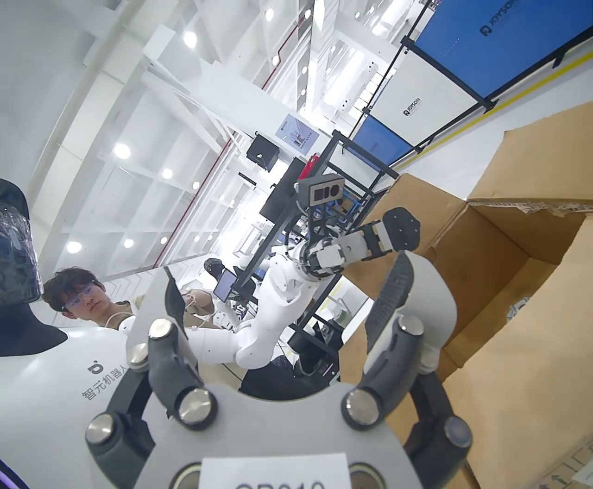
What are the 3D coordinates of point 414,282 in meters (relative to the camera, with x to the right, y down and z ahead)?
(0.044, 0.012, 0.078)

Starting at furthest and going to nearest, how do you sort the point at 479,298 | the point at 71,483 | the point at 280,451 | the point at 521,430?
the point at 479,298 > the point at 71,483 > the point at 521,430 > the point at 280,451

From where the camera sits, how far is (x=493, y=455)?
0.146 metres

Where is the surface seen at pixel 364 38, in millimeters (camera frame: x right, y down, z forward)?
(1627, -4493, 4354)

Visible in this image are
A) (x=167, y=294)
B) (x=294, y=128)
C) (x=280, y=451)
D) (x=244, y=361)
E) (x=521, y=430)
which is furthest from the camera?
(x=294, y=128)

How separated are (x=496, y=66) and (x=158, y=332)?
304.9cm

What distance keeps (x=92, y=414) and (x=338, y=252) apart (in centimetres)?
39.5

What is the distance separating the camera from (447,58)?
1963mm

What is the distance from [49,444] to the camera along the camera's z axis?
24.4cm

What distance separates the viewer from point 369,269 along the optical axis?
0.454 m

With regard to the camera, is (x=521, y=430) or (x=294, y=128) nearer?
(x=521, y=430)

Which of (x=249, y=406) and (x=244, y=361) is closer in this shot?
(x=249, y=406)

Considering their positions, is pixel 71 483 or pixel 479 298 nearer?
pixel 71 483

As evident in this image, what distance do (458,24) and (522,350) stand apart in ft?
9.122

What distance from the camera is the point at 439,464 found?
6.0 cm

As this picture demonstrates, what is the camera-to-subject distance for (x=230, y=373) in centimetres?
95.8

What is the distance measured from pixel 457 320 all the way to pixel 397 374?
461 millimetres

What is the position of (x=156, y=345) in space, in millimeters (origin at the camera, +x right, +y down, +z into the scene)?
(-44, 33, 77)

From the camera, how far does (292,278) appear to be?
0.438 m

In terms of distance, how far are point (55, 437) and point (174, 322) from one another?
1.164 feet

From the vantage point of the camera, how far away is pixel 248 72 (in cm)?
460.6

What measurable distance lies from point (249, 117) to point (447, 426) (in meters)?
4.706

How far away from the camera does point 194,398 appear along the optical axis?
0.061 m
